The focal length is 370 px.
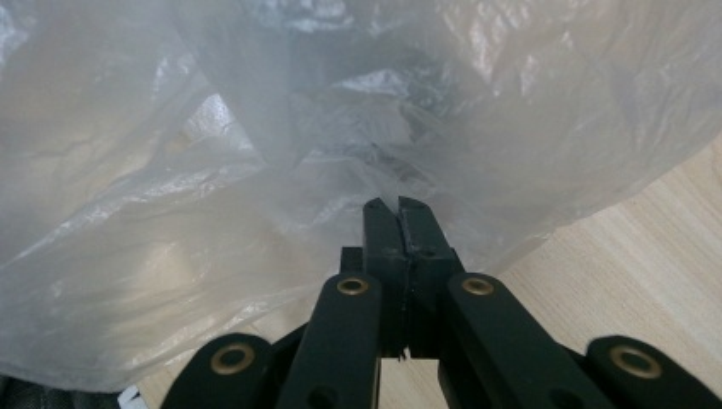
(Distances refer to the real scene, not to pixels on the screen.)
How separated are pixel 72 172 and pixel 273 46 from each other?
99mm

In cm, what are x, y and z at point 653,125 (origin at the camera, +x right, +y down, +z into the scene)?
(11.3, -3.0, 14.2)

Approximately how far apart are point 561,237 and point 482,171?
0.151 ft

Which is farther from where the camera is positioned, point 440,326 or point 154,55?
point 154,55

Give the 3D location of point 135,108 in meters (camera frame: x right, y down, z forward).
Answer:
(-0.097, -0.042, 0.159)

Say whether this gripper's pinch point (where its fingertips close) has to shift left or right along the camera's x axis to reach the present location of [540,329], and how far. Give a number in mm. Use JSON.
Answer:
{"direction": "right", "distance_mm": 20}

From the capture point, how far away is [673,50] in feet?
0.459

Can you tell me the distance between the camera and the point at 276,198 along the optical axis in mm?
140

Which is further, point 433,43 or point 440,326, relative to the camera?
point 433,43

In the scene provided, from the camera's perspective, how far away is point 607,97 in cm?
14.3

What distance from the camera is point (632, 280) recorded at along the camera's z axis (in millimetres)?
146

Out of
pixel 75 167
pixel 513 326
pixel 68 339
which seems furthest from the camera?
pixel 75 167

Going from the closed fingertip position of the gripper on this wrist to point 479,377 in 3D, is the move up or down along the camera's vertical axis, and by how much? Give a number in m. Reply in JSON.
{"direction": "down", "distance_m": 0.020}

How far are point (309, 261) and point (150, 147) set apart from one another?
83 millimetres

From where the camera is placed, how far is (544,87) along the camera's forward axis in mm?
148

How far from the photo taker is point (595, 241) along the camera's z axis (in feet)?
0.495

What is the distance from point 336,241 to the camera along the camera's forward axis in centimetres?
13.3

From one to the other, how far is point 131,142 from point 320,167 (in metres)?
0.084

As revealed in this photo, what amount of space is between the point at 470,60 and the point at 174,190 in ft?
0.421

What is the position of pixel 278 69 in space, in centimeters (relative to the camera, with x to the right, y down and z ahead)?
(-3.3, -5.5, 15.0)

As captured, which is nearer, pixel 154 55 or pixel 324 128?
pixel 324 128

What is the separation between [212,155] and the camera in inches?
5.74

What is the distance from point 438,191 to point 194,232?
0.308 feet

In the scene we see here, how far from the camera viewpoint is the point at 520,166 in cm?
14.1

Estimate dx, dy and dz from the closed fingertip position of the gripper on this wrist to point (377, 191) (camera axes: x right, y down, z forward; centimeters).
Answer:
(-0.3, -1.1, 1.9)

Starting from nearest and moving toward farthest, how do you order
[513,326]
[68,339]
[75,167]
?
1. [513,326]
2. [68,339]
3. [75,167]

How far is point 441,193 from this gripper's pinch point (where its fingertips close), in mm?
33
